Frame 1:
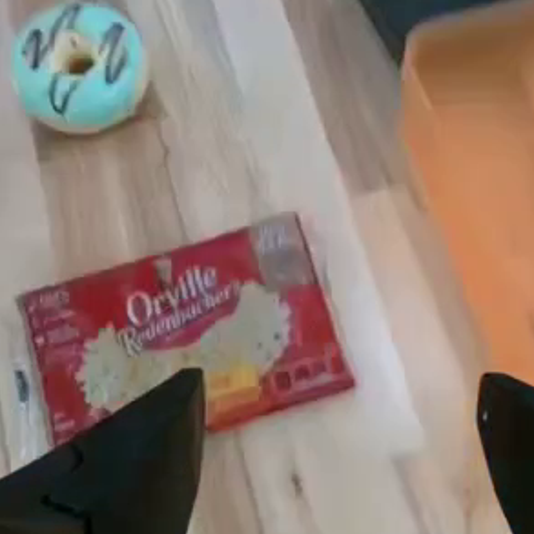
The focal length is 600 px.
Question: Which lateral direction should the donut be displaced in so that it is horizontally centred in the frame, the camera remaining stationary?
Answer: right

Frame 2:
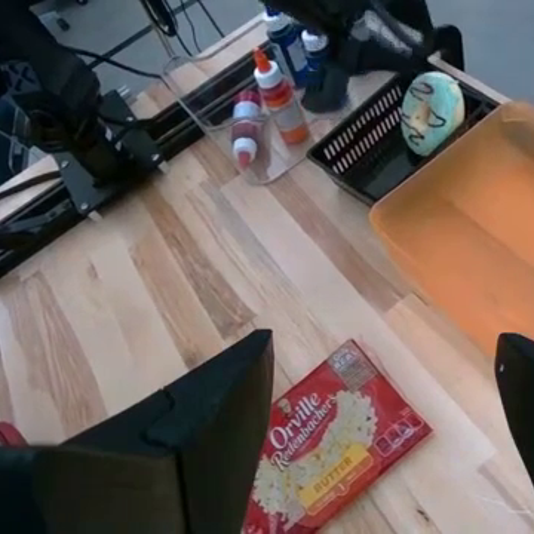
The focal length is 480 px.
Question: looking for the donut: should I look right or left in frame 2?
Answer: right

